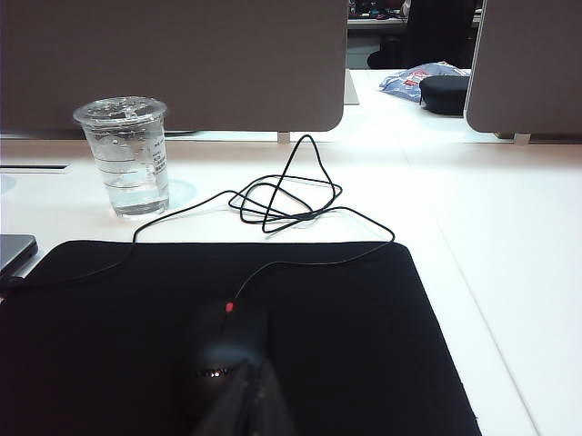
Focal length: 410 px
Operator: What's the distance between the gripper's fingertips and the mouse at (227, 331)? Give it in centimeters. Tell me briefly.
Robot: Estimated at 19.4 cm.
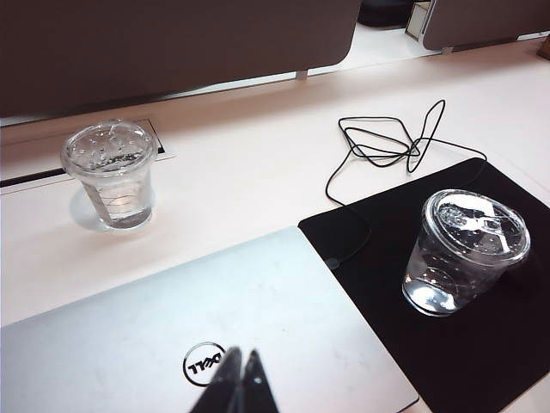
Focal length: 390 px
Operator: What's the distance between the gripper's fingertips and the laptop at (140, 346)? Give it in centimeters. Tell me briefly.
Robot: Estimated at 31.0 cm.
